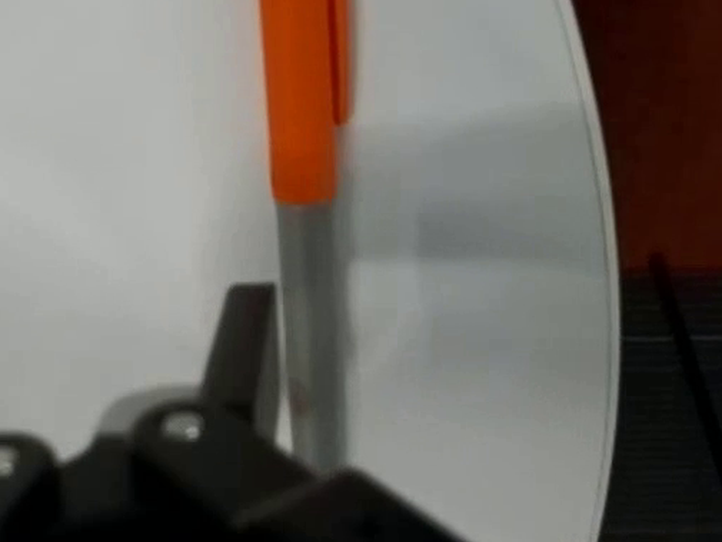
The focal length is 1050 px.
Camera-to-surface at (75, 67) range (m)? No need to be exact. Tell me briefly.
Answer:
The camera depth at the surface at (75, 67) is 0.20 m.
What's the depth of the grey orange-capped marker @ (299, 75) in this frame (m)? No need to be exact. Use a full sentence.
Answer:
The camera sees the grey orange-capped marker @ (299, 75) at a depth of 0.19 m.
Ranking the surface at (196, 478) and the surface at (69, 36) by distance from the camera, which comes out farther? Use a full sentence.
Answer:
Of the two, the surface at (196, 478) and the surface at (69, 36), the farther is the surface at (69, 36).
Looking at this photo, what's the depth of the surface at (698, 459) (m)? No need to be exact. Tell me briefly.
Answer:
The camera depth at the surface at (698, 459) is 1.20 m.
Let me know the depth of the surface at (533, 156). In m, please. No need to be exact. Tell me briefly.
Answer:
The surface at (533, 156) is at a depth of 0.21 m.
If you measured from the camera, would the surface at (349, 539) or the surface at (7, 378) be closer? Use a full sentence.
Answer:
Comparing the surface at (349, 539) and the surface at (7, 378), the smaller distance from the camera belongs to the surface at (349, 539).
